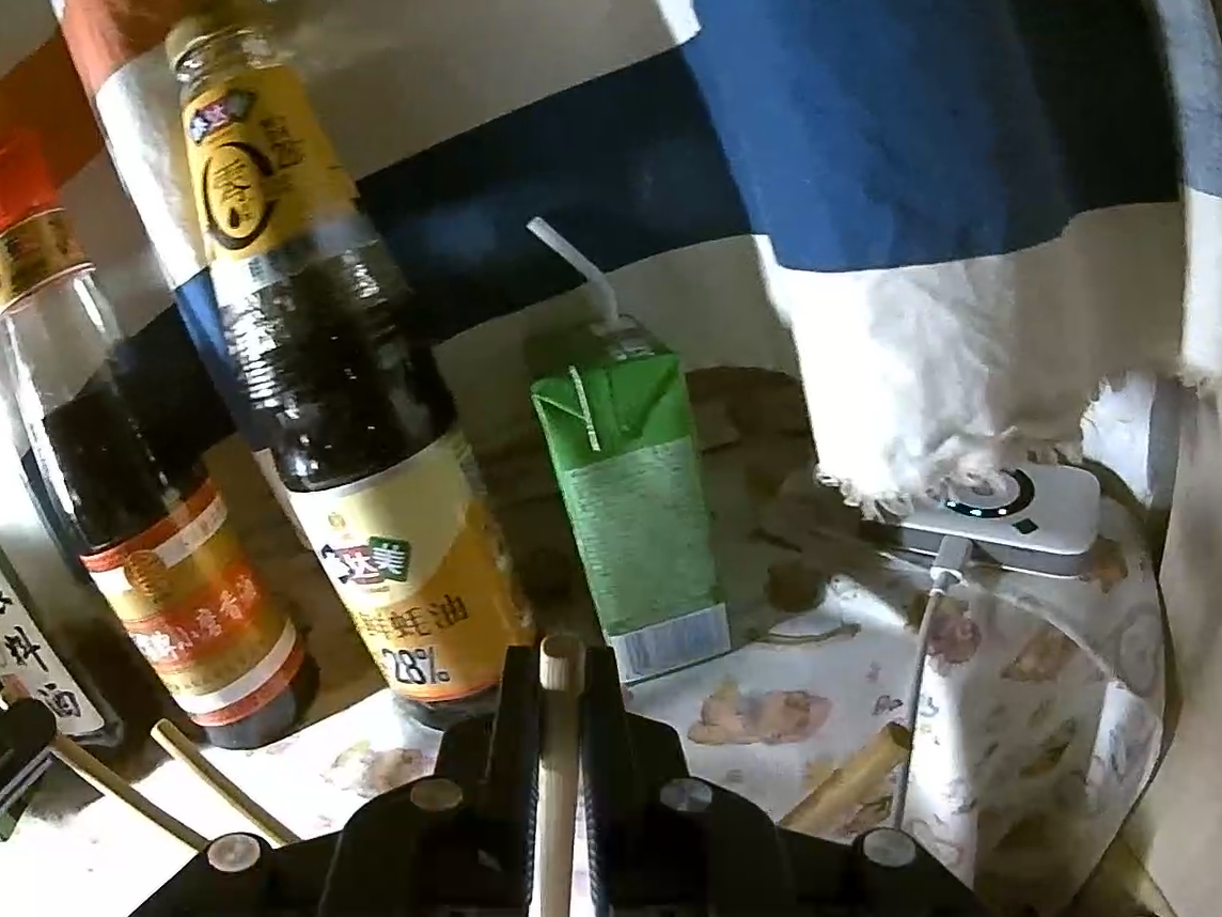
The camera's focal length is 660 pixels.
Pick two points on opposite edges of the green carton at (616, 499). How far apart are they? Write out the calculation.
Physical span ≈ 4.0 cm
Edges: (567, 514), (699, 476)
Span in pixels = sqrt((699 - 567)^2 + (514 - 476)^2) = 137 px
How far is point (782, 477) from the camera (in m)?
0.275
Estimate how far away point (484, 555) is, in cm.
20.3
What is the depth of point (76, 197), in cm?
18.3
